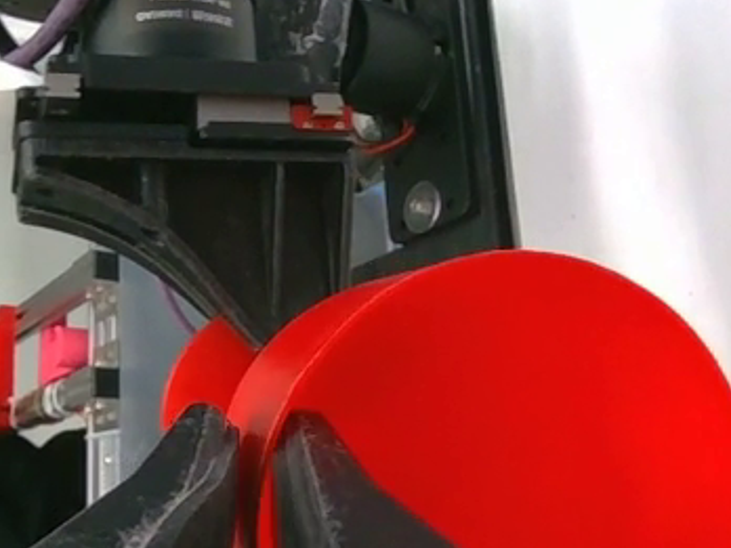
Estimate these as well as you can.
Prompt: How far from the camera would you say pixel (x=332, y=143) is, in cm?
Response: Roughly 28.4 centimetres.

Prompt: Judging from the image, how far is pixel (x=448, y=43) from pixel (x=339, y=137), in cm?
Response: Roughly 27.0 centimetres.

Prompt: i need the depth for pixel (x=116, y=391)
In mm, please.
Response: Roughly 879 millimetres.

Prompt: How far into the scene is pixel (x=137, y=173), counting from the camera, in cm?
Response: Roughly 26.8 centimetres.

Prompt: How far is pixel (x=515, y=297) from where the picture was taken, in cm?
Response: Roughly 14.5 centimetres.

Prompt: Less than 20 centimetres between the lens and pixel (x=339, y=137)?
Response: No.

